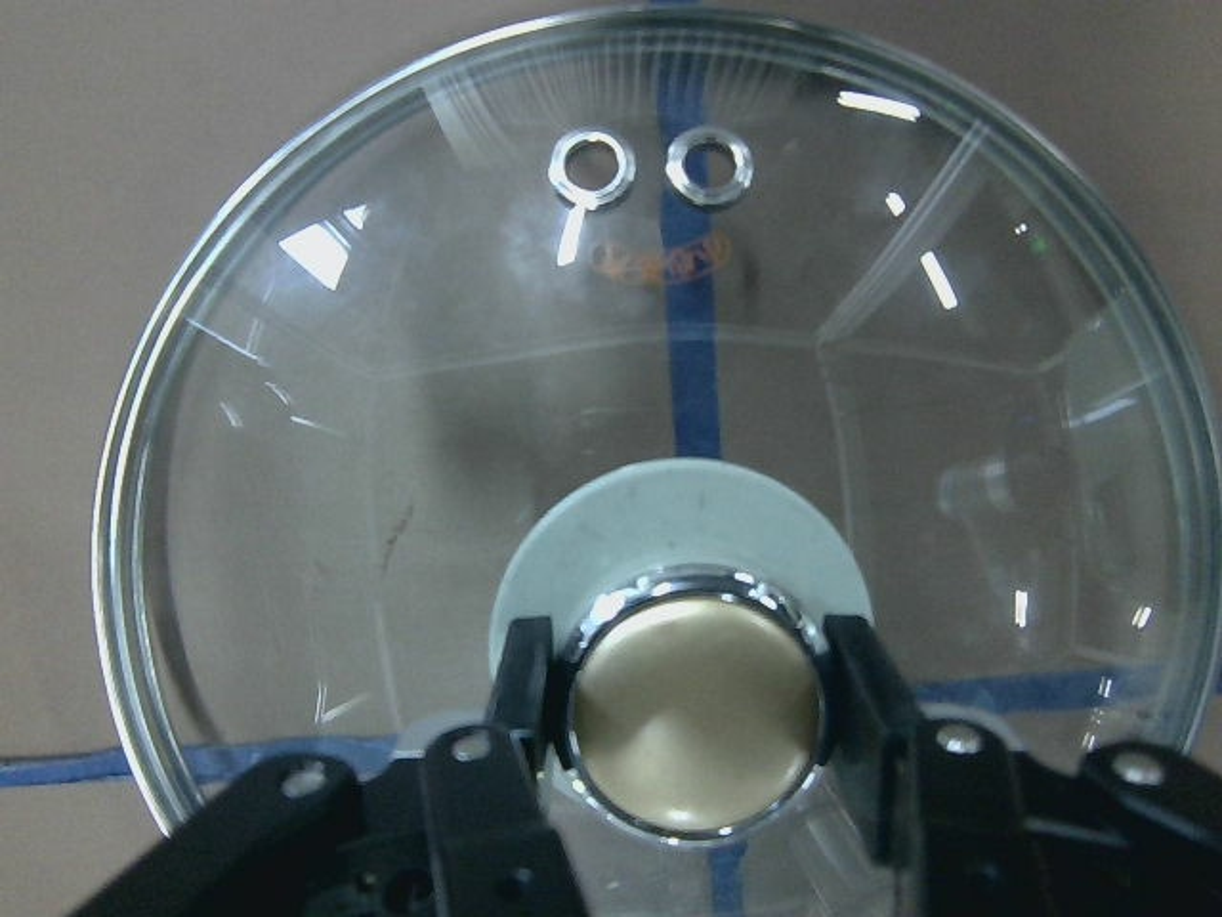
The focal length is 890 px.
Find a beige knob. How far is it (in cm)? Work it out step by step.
Pixel: (697, 696)
Endpoints: (687, 831), (705, 596)
Apparent span = √((705 - 687)² + (831 - 596)²) = 236 px
Actual span ≈ 3.5 cm
Depth = focal length × actual span / apparent span = 890 × 3.5 / 236 = 13.2 cm
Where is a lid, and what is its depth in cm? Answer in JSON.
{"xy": [596, 243], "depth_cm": 18.5}
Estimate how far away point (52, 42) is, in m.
0.179
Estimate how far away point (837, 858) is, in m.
0.223
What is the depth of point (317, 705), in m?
0.204
